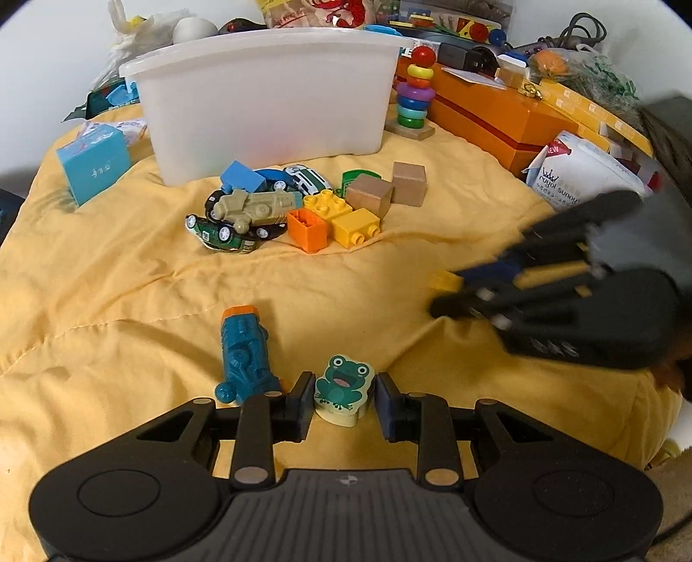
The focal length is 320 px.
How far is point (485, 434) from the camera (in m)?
0.079
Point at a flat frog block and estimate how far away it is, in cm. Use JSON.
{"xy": [342, 387], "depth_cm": 14.7}
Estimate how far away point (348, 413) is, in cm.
14.2
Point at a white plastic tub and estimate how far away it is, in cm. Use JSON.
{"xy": [268, 95], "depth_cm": 23.6}
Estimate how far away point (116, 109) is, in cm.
36.3
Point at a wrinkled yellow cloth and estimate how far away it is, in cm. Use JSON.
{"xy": [130, 277], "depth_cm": 19.4}
